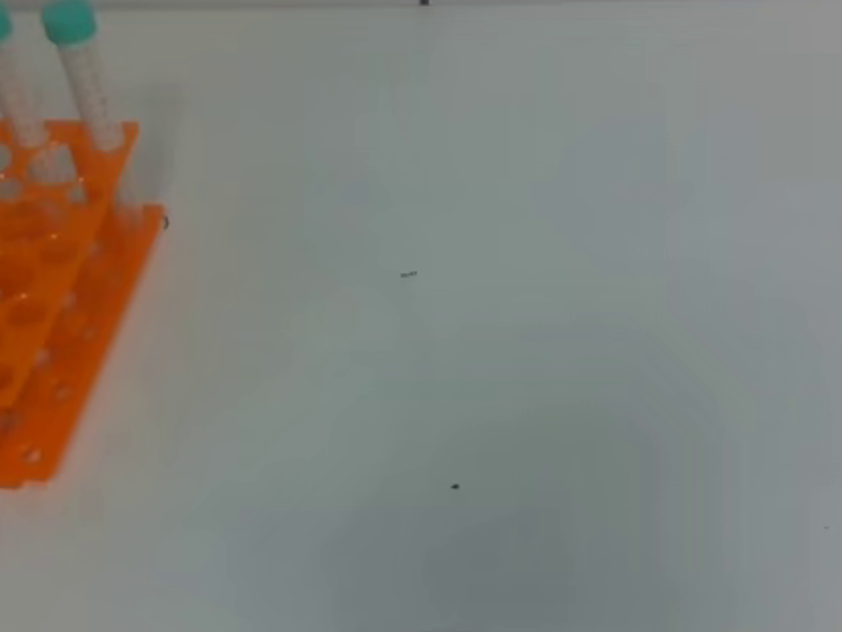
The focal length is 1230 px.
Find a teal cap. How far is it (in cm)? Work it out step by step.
Location: (69, 15)
Endpoints: (44, 27), (93, 15)
Size in pixels = √((93 - 44)² + (27 - 15)²) = 50 px
True size ≈ 2.0 cm
Distance from the camera = focal length × true size / size in pixels = 1230 × 2.0 / 50 = 49.2 cm
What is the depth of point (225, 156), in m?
0.629
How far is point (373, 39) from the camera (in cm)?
68.8
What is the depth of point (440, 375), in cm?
51.7
